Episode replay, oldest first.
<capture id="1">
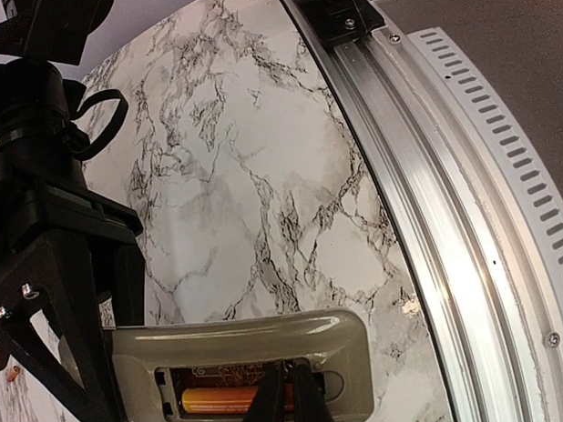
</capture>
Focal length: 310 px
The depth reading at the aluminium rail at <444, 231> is 182 millimeters.
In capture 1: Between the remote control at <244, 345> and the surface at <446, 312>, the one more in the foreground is the remote control at <244, 345>.
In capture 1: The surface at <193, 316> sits 223 millimeters from the camera.
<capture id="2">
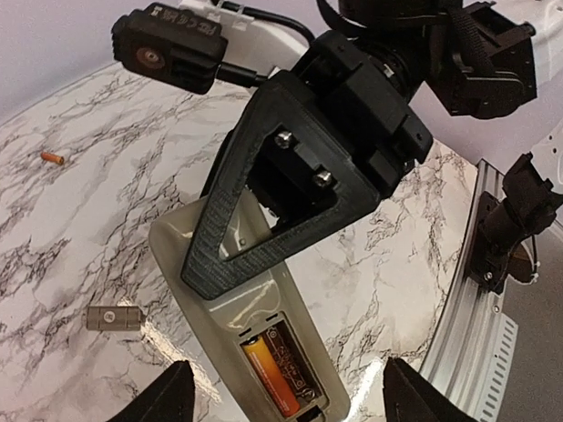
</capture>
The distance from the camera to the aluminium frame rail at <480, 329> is 305 millimeters.
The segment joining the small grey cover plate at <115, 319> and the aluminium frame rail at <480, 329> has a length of 409 millimeters.
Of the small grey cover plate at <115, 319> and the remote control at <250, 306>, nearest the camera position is the remote control.
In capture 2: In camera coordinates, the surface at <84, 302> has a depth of 251 millimeters.
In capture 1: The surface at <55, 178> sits 100 millimeters from the camera.
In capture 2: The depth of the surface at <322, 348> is 129 millimeters.
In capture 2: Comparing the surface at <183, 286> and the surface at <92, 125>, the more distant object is the surface at <92, 125>.
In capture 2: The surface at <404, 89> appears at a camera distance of 149 millimeters.
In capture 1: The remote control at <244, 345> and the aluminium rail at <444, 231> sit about 150 millimeters from each other.
